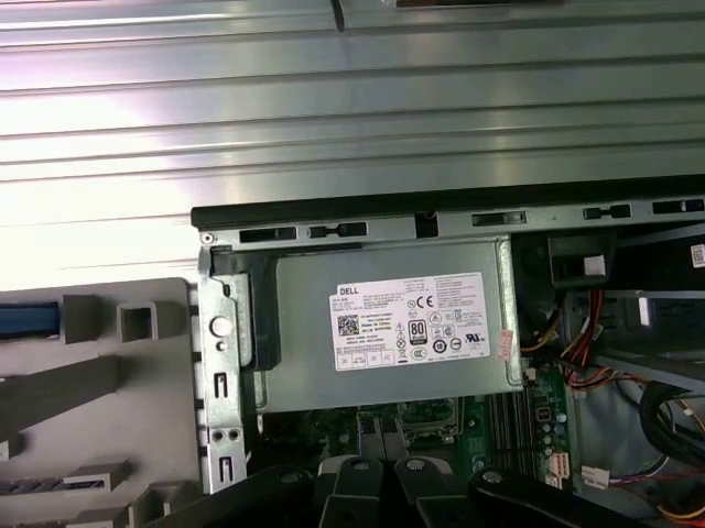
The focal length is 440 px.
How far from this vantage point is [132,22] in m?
0.382

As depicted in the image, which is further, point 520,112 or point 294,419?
point 520,112

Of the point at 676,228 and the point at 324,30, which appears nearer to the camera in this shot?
the point at 676,228

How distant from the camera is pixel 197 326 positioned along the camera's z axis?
0.371m

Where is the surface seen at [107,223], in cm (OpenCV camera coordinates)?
(-21.1, -4.0, 37.2)

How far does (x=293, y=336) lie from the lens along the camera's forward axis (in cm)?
21.4

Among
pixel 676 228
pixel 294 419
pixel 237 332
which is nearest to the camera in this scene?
pixel 237 332

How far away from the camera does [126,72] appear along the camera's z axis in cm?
38.0

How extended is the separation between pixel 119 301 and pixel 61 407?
0.328 ft

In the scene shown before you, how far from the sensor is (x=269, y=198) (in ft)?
1.238

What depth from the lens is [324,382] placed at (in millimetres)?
214

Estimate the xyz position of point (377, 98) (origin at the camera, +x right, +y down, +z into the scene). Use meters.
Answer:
(0.022, -0.152, 0.385)

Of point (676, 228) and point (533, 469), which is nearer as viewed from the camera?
point (676, 228)

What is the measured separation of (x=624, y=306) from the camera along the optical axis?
14.37 inches

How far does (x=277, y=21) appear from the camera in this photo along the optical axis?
1.266ft

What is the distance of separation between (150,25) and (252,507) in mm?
425

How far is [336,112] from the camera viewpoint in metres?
0.383

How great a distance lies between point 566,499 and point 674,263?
0.715 ft

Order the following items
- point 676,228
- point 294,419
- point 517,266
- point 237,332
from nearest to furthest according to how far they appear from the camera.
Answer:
point 237,332 → point 676,228 → point 294,419 → point 517,266

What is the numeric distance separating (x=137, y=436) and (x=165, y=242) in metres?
0.164

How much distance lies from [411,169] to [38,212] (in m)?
0.325

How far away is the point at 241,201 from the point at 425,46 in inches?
8.47

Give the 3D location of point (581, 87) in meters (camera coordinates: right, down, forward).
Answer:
(0.207, -0.166, 0.391)
